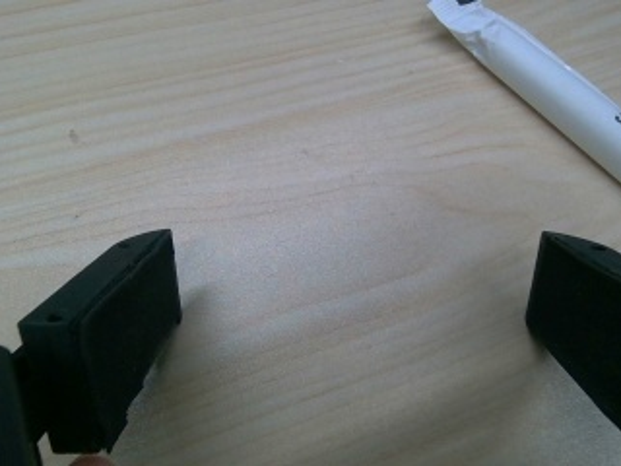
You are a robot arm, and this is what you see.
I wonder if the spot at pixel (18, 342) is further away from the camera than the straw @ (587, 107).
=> no
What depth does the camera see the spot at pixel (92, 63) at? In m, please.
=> 0.143 m
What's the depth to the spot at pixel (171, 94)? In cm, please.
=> 13.6 cm
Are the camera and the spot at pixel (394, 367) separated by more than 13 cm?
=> no
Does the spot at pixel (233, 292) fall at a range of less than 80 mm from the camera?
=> no
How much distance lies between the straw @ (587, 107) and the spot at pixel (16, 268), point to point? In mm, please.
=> 161 mm
